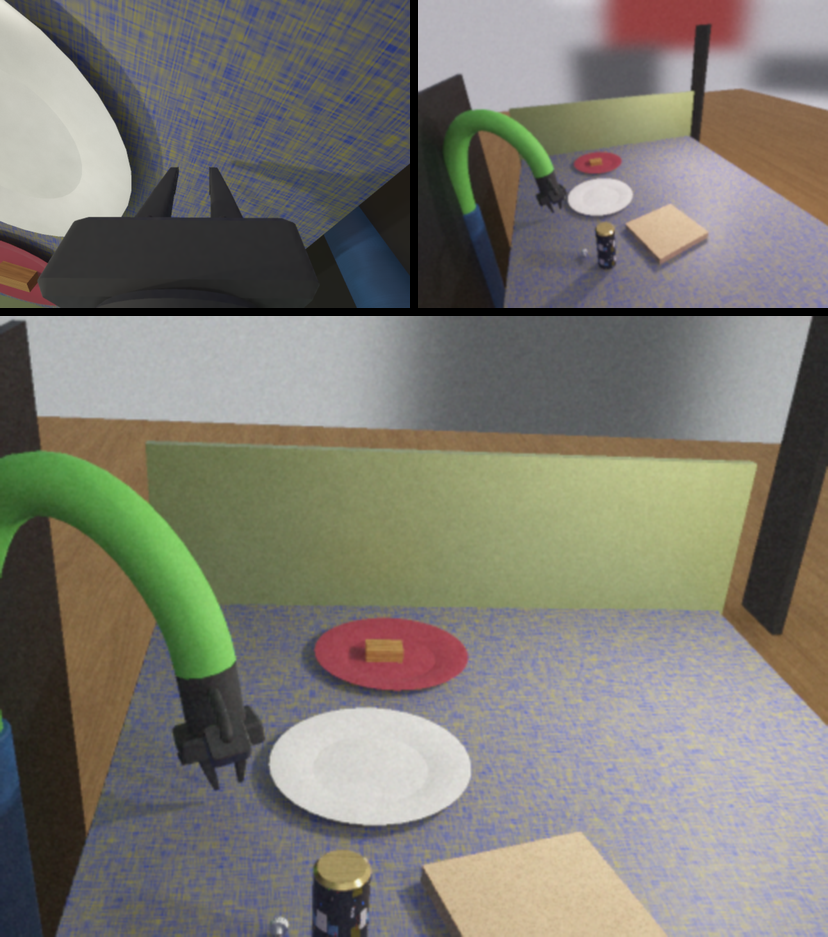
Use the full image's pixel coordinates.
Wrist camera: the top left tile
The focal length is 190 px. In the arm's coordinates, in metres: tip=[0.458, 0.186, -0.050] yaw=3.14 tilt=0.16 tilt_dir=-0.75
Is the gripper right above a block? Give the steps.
Block: pixel (18, 276)
Spot straight below the gripper: (198, 152)
Error right in the image ≈ -0.315 m
Error up in the image ≈ -0.261 m
Image right, in the arm's axes = (cos(yaw), sin(yaw)) = (cos(3.14), sin(3.14)) = (-1.000, 0.002)
Image up, in the arm's axes = (-sin(yaw), cos(yaw)) = (-0.002, -1.000)
Move = error right × image right + error up × image up = -0.315 × (-1.000, 0.002) + (-0.261) × (-0.002, -1.000) = (0.316, 0.260) m
Goal = tip + move = (0.458, 0.186) + (0.316, 0.260) = (0.774, 0.446) m
Distance to move = √(0.316² + 0.260²) = 0.409 m
Lined up (within 0.02 m)? 0.409 ≥ 0.02, so no
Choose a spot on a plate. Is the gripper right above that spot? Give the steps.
Plate: pixel (53, 136)
Spot straight below the gripper: (198, 152)
Error right in the image ≈ -0.132 m
Error up in the image ≈ 0.009 m
Image right, in the arm's axes = (cos(yaw), sin(yaw)) = (cos(3.14), sin(3.14)) = (-1.000, 0.002)
Image up, in the arm's axes = (-sin(yaw), cos(yaw)) = (-0.002, -1.000)
Move = error right × image right + error up × image up = -0.132 × (-1.000, 0.002) + 0.009 × (-0.002, -1.000) = (0.132, -0.009) m
Goal = tip + move = (0.458, 0.186) + (0.132, -0.009) = (0.590, 0.177) m
Distance to move = √(0.132² + (-0.009)²) = 0.132 m
Lined up (within 0.02 m)? 0.132 ≥ 0.02, so no
